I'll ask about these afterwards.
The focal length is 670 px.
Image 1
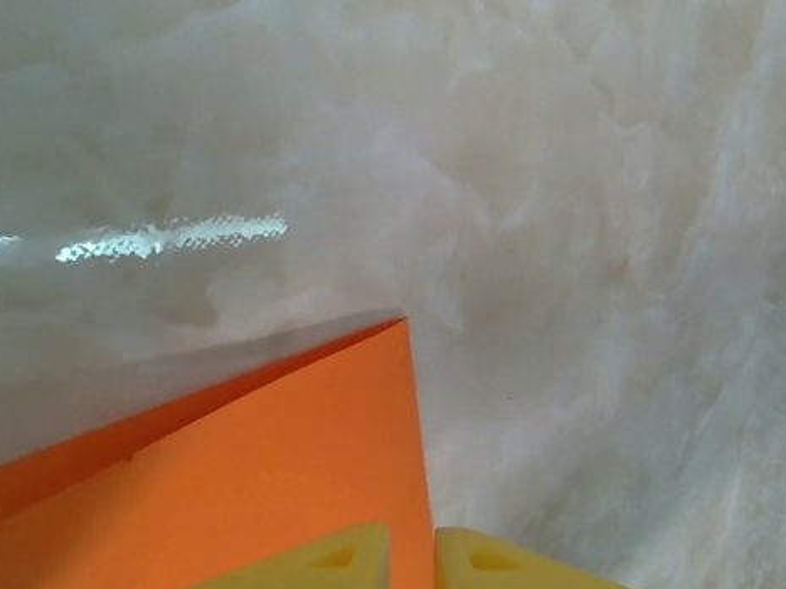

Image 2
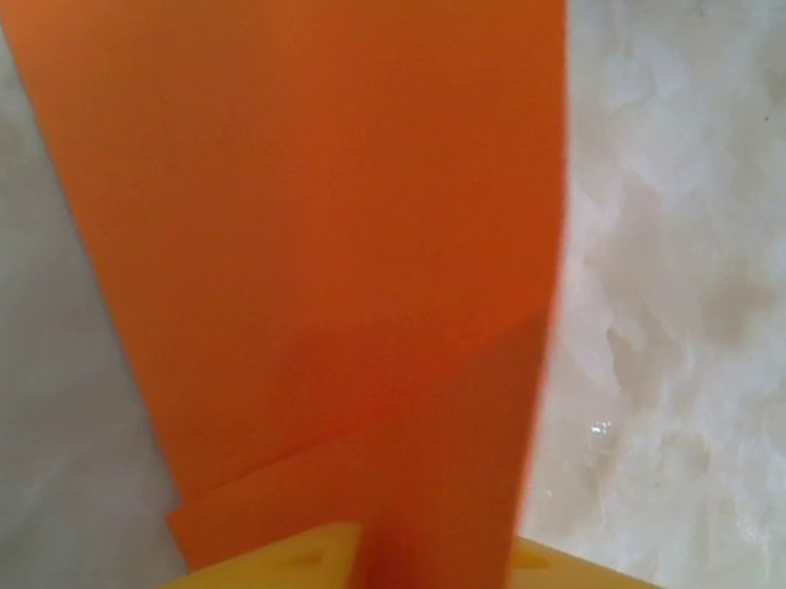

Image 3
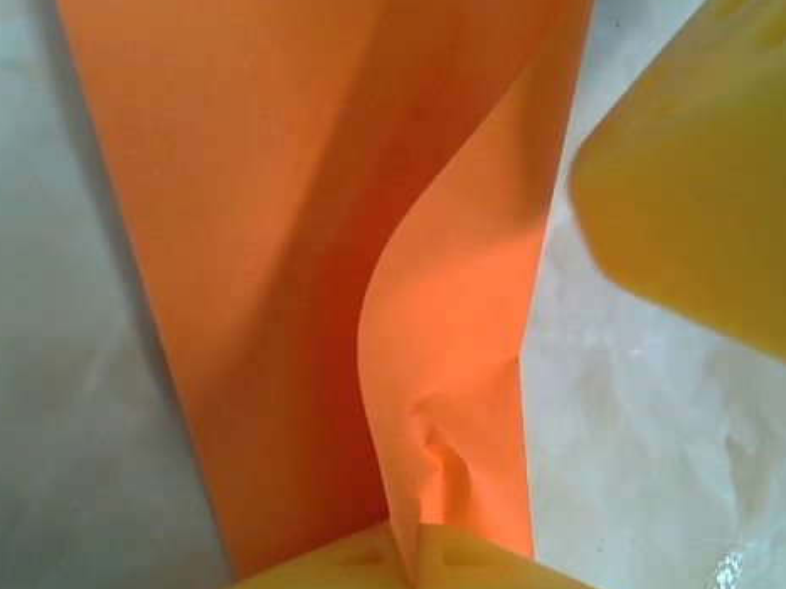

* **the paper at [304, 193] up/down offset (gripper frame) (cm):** up 5
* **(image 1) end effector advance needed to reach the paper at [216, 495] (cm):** 3
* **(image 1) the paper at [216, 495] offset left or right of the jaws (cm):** left 4
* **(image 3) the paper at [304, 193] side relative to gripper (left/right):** left
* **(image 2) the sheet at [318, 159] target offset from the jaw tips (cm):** left 1, up 5, forward 3
